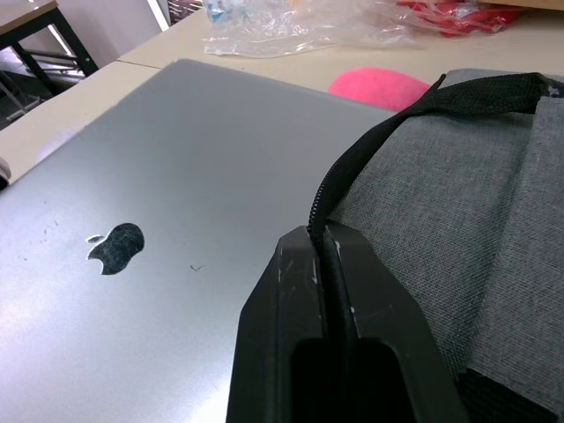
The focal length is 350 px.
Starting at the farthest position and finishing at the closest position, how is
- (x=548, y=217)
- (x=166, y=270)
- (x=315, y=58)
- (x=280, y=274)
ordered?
(x=315, y=58), (x=166, y=270), (x=548, y=217), (x=280, y=274)

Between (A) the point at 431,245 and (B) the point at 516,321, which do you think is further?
(A) the point at 431,245

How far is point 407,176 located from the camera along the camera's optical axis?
0.113m

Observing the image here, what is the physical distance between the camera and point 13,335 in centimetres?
11.7

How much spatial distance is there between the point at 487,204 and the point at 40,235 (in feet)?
0.557

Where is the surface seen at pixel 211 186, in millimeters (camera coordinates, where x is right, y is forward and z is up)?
(-29, 144, 9)

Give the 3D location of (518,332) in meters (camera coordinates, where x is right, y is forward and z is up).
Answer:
(0.049, 0.071, -0.026)

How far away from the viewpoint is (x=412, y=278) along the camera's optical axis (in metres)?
0.089

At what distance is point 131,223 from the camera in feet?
0.458

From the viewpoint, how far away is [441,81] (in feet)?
0.523

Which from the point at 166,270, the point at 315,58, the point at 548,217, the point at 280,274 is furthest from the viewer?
the point at 315,58

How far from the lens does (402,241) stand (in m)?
0.096

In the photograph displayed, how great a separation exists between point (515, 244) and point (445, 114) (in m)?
0.069

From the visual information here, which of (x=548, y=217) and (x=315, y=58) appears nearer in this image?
(x=548, y=217)

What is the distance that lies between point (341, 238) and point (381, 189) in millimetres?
38

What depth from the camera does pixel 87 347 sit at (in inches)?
4.29

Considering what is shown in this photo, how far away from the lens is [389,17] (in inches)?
14.98

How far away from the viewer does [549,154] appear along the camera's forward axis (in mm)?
106

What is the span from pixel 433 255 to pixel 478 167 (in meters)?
0.042

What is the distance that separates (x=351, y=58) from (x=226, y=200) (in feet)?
1.043

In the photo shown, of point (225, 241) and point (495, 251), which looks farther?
point (225, 241)

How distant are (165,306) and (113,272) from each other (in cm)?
2.8

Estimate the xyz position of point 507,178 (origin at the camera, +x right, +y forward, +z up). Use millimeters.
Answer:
(71, 108, 9)
